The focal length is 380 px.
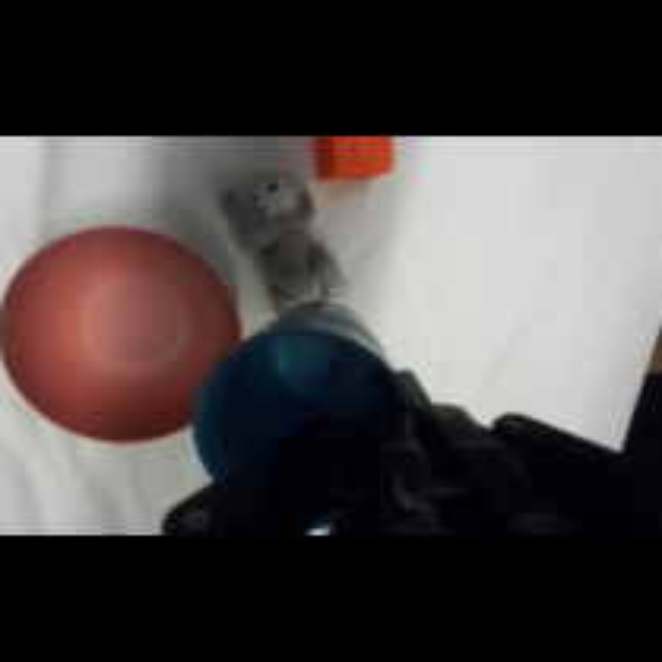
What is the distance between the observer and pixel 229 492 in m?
0.088

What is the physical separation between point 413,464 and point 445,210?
39.1cm

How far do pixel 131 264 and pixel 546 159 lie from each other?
466 mm

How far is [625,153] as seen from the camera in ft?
1.608

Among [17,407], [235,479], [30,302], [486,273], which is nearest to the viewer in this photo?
[235,479]

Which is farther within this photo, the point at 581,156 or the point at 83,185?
the point at 581,156

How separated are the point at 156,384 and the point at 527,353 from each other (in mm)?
447

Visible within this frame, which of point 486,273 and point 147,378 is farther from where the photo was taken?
point 486,273

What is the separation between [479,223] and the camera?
443mm

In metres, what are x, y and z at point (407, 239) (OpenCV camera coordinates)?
(0.083, -0.100, 0.419)

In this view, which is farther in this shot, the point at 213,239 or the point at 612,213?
the point at 612,213

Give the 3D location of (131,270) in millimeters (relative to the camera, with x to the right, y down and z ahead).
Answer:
(-178, -54, 344)

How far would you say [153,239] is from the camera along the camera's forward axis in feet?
1.021

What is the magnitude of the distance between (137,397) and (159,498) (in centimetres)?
11.8

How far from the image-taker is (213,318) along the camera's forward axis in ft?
1.186

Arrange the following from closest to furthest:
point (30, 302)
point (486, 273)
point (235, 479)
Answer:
point (235, 479) → point (30, 302) → point (486, 273)

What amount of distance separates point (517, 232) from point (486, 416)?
0.236 m

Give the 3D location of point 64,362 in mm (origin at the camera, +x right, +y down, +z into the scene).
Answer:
(-230, 28, 330)

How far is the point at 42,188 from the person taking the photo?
0.314 metres

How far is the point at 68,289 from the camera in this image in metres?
0.321

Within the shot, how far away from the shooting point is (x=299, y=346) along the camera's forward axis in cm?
19.9

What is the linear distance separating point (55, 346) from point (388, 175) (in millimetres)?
348

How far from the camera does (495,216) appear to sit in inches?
17.63
